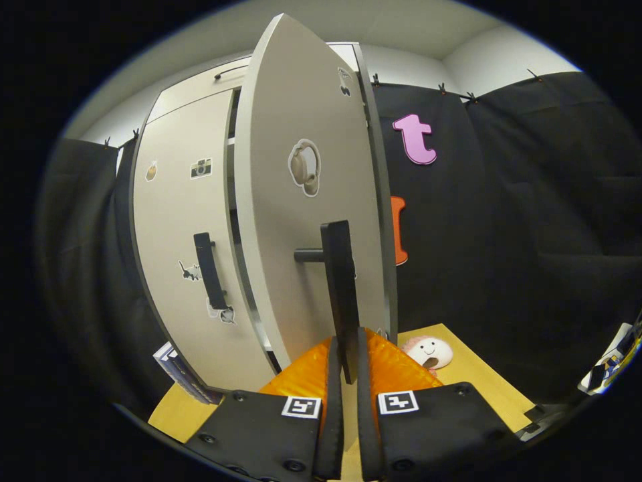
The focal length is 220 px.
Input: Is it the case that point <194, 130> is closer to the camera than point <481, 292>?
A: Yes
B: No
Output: A
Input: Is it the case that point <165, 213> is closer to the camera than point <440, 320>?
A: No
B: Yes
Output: B
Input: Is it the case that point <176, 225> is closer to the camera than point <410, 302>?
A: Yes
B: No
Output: A
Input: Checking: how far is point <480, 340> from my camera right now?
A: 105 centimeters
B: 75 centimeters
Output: B
